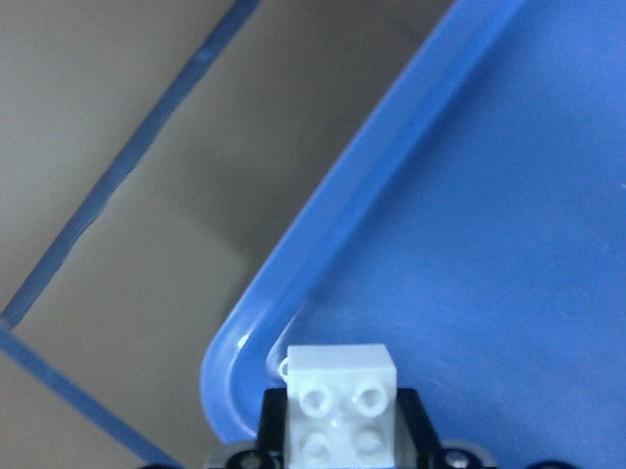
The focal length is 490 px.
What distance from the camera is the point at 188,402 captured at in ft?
0.808

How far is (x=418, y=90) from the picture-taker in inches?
7.93

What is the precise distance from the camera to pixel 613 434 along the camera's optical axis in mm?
239

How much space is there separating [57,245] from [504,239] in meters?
0.218

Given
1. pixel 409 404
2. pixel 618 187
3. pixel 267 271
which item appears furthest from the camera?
pixel 618 187

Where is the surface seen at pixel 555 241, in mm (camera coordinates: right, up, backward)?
(115, -4, -235)

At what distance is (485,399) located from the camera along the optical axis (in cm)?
24.0

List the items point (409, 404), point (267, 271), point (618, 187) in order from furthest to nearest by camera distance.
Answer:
point (618, 187) > point (267, 271) > point (409, 404)

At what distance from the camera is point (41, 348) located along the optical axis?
24.6cm

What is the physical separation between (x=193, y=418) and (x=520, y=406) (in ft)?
0.528

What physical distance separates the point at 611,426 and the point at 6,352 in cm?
30.2

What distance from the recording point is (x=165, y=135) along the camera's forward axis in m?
0.239

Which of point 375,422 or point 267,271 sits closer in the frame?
point 375,422

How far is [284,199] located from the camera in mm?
238

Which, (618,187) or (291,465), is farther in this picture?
(618,187)

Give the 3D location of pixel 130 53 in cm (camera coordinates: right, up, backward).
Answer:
(-8.8, 8.7, -23.6)

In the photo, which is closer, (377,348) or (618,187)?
(377,348)

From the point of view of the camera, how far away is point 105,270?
243 millimetres

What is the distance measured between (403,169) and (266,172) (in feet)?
0.215

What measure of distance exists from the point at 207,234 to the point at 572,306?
0.585ft

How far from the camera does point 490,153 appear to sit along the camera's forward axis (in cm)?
23.4

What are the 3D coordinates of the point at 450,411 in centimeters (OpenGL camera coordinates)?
(6.7, -8.6, -24.1)

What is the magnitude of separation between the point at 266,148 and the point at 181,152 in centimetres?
4.1
